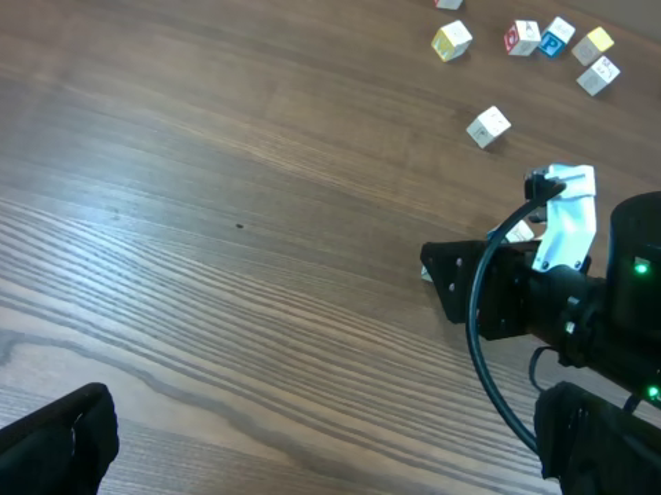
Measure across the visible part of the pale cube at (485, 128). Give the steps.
Actual size ≈ 3.9 cm
Opposite edges: (474, 138), (502, 114)
Size in the image = √((502 - 474)² + (138 - 114)²) = 37 px
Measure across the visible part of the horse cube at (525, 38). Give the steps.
Actual size ≈ 4.2 cm
Opposite edges: (504, 38), (540, 38)
Size in the image = 540 - 504 = 36 px
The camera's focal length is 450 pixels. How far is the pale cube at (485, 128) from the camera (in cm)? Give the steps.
Depth = focal length × actual size / size in the image = 450 × 3.9 / 37 = 47.4 cm
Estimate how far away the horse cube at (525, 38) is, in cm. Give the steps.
Depth = focal length × actual size / size in the image = 450 × 4.2 / 36 = 52.5 cm
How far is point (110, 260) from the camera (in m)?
0.413
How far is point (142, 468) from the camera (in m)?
0.372
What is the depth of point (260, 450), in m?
0.392
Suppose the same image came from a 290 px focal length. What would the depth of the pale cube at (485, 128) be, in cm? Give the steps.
Depth = focal length × actual size / size in the image = 290 × 3.9 / 37 = 30.6 cm
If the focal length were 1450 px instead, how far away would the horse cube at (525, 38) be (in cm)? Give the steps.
Depth = focal length × actual size / size in the image = 1450 × 4.2 / 36 = 169.2 cm
